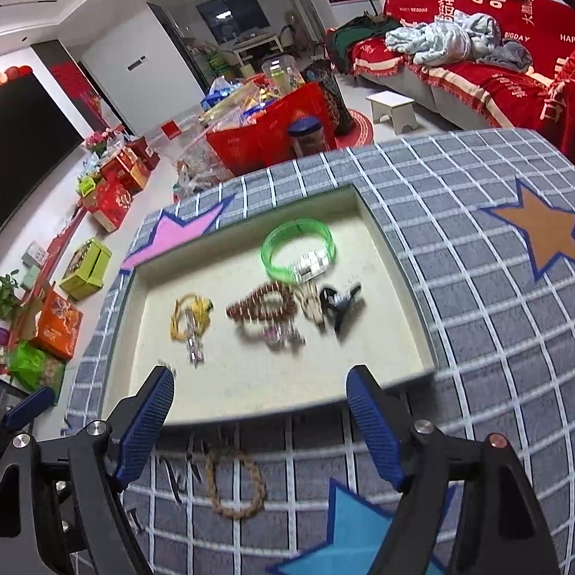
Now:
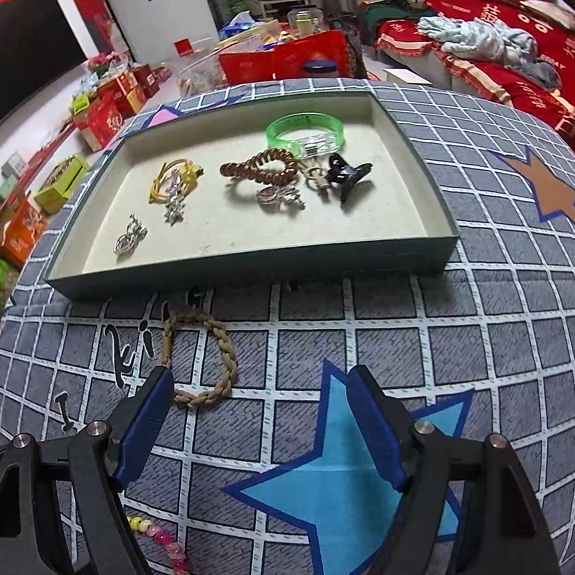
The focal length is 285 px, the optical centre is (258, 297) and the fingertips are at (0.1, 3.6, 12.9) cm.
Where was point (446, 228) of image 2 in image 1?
[429, 357]
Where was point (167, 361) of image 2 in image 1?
[213, 486]
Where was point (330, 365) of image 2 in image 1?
[335, 481]
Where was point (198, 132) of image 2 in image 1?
[201, 255]
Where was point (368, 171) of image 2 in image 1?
[359, 291]
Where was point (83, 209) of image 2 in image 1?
[115, 352]
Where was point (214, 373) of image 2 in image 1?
[249, 491]
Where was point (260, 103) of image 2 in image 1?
[252, 219]
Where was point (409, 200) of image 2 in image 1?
[398, 315]
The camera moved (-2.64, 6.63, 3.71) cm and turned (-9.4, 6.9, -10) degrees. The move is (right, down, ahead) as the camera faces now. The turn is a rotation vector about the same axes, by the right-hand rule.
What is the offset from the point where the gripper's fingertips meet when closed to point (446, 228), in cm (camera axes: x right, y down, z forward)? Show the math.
Same point in image 1: (429, 357)
Lens distortion: too large to triangulate
Estimated depth: about 13.6 cm
Right of the camera: about 11.0 cm
Down from the camera: about -4.1 cm
From the fingertips = (right, down, depth) - fingertips = (11.0, -4.1, 13.6) - (0.1, 3.6, 12.9) = (10.9, -7.7, 0.7) cm
Would the fingertips close on that exact spot? no
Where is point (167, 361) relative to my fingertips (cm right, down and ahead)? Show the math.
Same point in image 1: (213, 486)
Lens distortion: too large to triangulate
Estimated depth: about 15.9 cm
Right of the camera: about -5.4 cm
Down from the camera: about 3.7 cm
From the fingertips = (right, down, depth) - fingertips = (-5.4, 3.7, 15.9) - (0.1, 3.6, 12.9) = (-5.5, 0.1, 3.0) cm
Would the fingertips close on that exact spot? no
